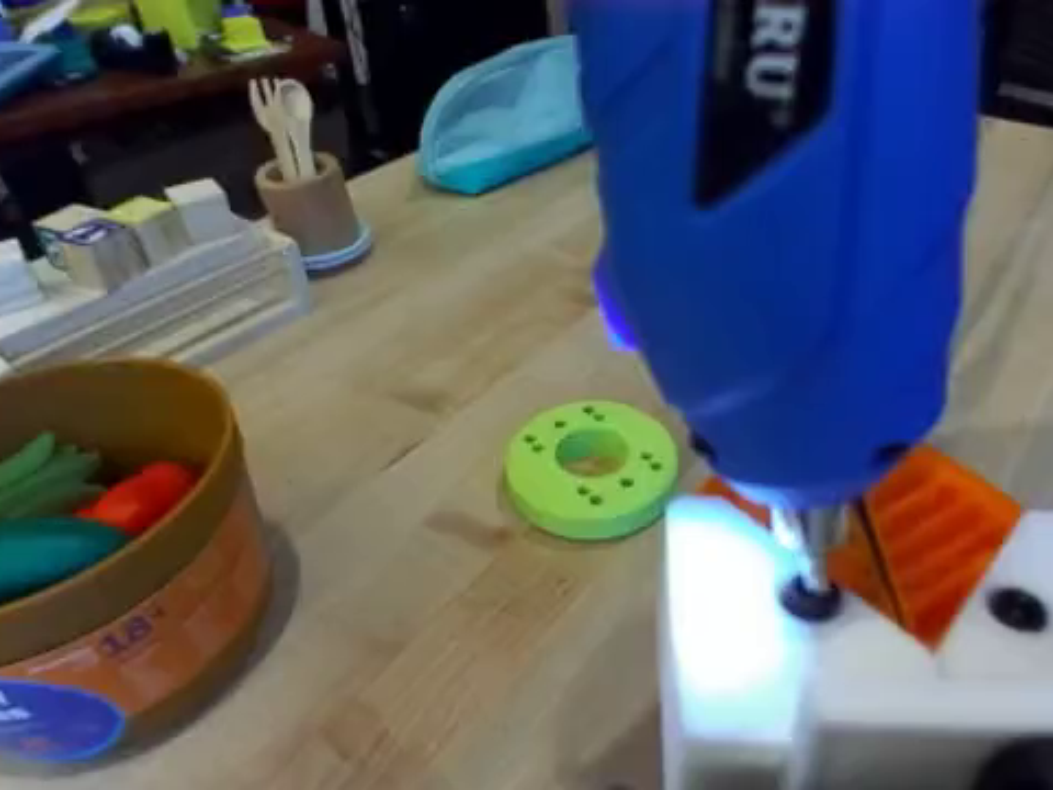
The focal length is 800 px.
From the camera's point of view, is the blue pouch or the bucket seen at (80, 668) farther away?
blue pouch

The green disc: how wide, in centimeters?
8.5

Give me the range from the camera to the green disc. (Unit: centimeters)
42.5

